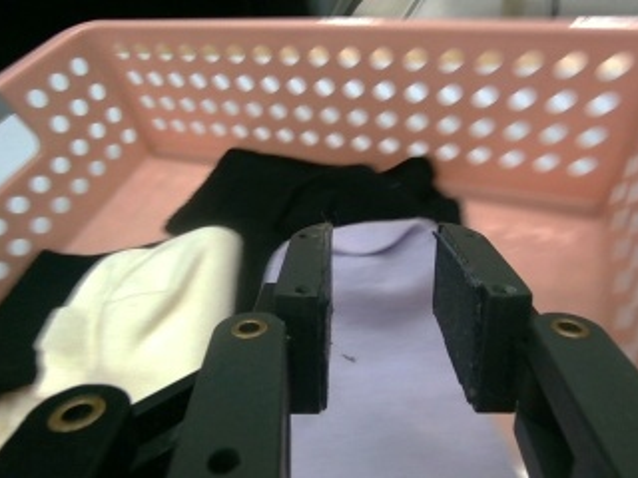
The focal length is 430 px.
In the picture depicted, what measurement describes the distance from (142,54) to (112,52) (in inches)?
0.78

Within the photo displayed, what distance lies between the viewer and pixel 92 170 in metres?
0.26

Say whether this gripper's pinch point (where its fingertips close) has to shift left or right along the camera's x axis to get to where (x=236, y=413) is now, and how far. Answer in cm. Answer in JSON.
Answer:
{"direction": "left", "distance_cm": 2.7}

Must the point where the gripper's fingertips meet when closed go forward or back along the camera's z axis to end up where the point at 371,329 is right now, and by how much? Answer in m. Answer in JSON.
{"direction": "forward", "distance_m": 0.056}

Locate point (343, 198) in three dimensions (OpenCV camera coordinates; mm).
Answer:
(13, -20, 211)

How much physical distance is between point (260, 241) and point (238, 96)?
0.08 meters

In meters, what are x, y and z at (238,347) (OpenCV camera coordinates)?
(-0.012, 0.016, 0.066)

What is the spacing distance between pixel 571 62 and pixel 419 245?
89mm

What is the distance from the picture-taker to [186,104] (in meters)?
0.25

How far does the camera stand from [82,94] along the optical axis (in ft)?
0.80

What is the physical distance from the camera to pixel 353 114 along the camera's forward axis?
21.2 cm

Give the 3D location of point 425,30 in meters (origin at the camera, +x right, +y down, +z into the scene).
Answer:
(0.042, -0.082, 0.167)

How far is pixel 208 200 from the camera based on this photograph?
23.3 centimetres

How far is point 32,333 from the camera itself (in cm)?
20.6

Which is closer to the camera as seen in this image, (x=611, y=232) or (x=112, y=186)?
(x=611, y=232)

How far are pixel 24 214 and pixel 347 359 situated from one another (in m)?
0.18

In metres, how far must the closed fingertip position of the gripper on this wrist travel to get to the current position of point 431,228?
0.07

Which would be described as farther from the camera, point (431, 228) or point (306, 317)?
point (431, 228)

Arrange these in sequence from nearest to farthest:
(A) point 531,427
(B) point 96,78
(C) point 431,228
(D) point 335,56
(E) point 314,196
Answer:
1. (A) point 531,427
2. (C) point 431,228
3. (D) point 335,56
4. (E) point 314,196
5. (B) point 96,78

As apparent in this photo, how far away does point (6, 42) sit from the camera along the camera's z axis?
956 millimetres

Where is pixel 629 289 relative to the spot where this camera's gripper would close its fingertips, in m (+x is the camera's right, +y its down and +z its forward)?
(0.091, 0.011, 0.032)

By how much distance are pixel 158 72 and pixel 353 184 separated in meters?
0.13

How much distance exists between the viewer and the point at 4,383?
0.609 ft

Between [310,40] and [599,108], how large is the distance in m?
0.12

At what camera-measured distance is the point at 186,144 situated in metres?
0.28

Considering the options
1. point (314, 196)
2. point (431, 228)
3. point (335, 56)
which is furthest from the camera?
point (314, 196)

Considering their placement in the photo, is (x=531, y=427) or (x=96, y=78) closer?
(x=531, y=427)
